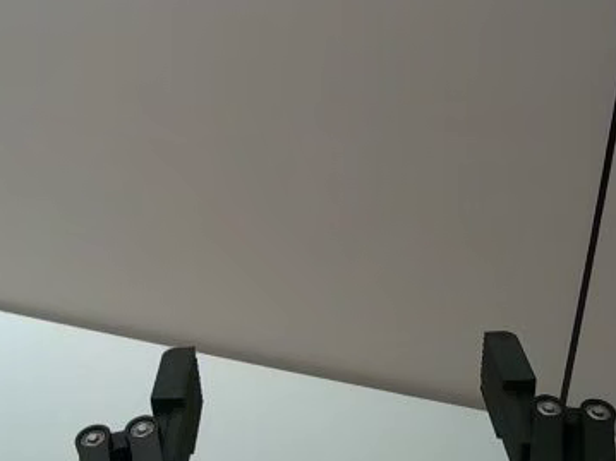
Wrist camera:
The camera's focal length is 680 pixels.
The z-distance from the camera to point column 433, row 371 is 488 mm.
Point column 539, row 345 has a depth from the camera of 458 mm.
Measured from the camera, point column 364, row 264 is 478 mm away.
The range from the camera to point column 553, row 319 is 450 mm.
